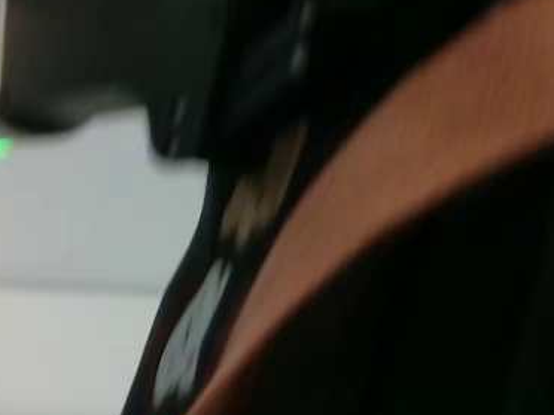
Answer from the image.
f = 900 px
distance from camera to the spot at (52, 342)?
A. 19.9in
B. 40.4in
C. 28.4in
C
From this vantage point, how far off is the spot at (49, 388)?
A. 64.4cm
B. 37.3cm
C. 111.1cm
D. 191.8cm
A
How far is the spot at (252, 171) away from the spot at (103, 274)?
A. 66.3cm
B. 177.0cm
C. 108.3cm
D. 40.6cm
A
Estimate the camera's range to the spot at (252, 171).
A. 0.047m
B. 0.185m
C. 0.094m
B
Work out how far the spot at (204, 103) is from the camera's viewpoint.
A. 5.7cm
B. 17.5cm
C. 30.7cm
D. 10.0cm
B
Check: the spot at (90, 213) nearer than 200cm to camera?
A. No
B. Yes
B
